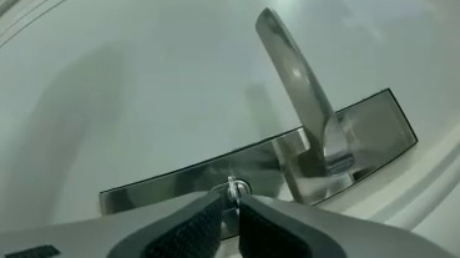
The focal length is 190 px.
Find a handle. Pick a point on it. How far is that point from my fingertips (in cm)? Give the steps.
Where the fingertips would meet: at (225, 190), depth ~ 10.7 cm
Handle: at (319, 121), depth ~ 11.4 cm
Ahead = object depth - fingertip depth = 11.4 - 10.7 = 0.7 cm
Right of the fingertips ~ 6.0 cm
Down from the fingertips ~ -4.1 cm
Total distance = sqrt(ahead**2 + right**2 + down**2) = sqrt(0.7**2 + 6.0**2 + (-4.1)**2) = 7.3 cm
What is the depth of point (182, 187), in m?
0.156
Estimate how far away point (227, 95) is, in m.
0.195
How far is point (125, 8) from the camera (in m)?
0.269
